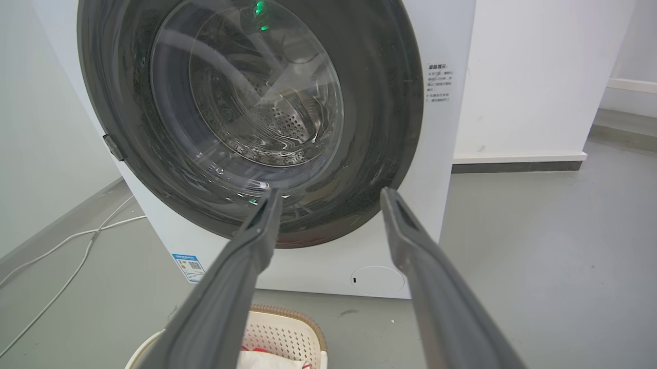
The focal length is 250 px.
Guess how far point 238,183 is from the lens. In mm, please. Number only. 466
How far apart are the basket located at 287,328 and point 71,206 in real space, point to point? In mm, please. Number only. 1260
What's farther from the viewpoint: point 65,339 or point 556,169? point 556,169
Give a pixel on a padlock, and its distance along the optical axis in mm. Not visible.
